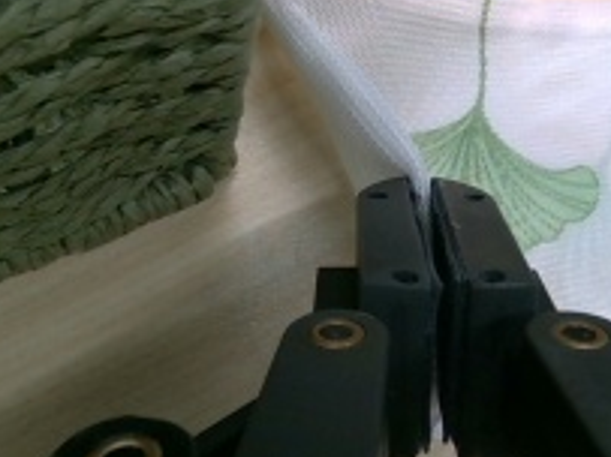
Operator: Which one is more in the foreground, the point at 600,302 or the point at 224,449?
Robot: point at 224,449
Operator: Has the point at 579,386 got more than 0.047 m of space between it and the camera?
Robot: Yep
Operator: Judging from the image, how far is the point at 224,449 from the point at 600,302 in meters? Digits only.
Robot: 0.075
